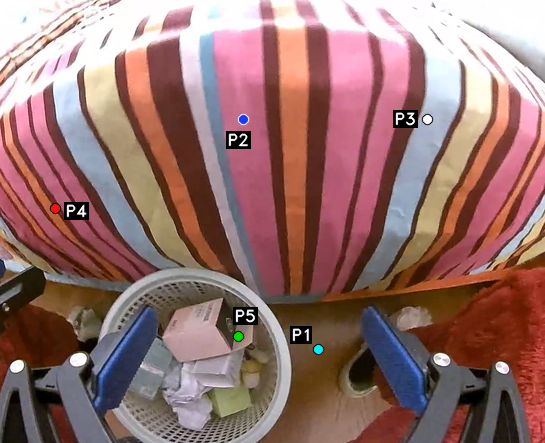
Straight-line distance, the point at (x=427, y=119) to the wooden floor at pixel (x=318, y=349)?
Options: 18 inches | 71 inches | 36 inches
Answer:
18 inches
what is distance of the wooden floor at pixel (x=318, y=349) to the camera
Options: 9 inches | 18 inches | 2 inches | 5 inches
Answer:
18 inches
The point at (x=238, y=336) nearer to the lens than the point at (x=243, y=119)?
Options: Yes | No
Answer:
No
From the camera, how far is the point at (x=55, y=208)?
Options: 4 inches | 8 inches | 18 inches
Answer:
8 inches
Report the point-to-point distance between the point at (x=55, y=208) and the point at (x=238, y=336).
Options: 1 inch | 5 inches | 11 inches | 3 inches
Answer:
11 inches
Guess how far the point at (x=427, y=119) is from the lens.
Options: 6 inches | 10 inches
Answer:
6 inches
